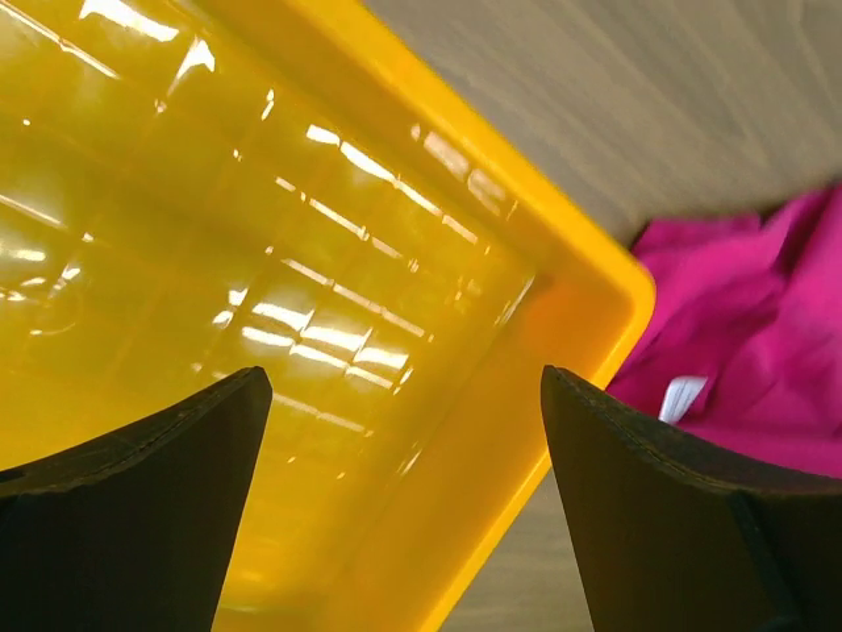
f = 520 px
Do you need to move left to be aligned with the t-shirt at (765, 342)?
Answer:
No.
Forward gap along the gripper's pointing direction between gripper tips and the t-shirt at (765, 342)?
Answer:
2.9 in.
